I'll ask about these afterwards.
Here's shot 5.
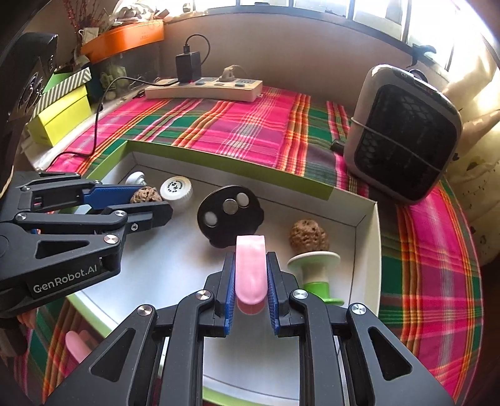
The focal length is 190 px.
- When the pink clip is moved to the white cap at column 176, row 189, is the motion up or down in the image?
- Up.
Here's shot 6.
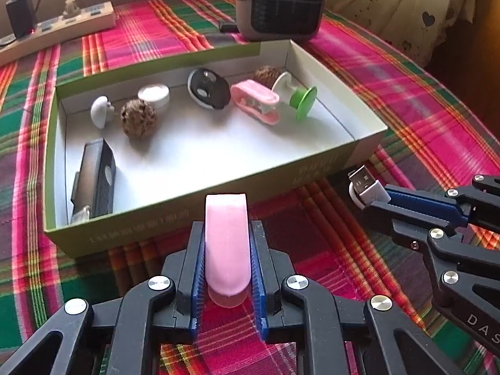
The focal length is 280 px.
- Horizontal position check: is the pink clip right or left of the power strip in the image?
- Right.
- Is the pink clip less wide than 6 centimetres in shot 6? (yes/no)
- Yes.
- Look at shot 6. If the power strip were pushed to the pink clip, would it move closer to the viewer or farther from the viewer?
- Closer.
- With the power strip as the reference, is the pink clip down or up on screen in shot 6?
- Down.
